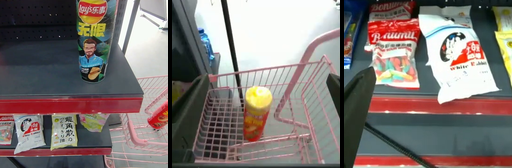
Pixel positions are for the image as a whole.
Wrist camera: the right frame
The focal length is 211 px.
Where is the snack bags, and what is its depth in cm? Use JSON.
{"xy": [462, 49], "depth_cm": 45.2}
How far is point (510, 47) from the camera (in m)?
0.49
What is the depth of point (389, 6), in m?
0.56
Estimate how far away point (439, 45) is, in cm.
45.6
